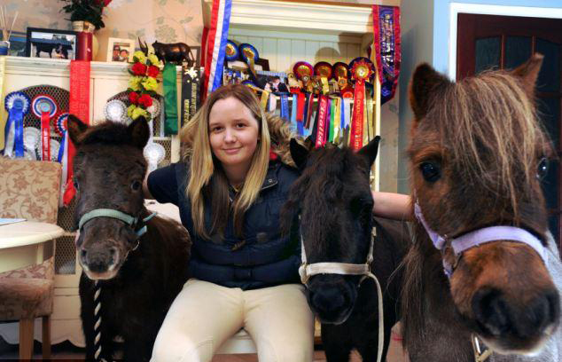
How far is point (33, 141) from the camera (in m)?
3.355
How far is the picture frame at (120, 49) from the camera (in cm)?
370.1
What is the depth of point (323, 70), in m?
3.814
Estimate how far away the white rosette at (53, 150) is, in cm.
340.4
